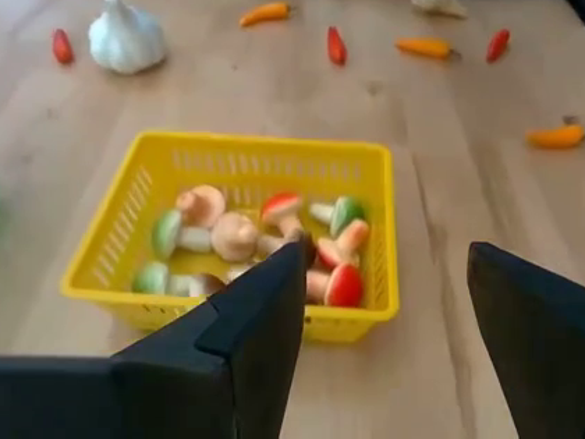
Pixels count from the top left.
* **the yellow basket at column 247, row 239 approach depth from the gripper tips:** 138mm
* **the yellow basket at column 247, row 239 sideways distance from gripper:** 68mm to the left
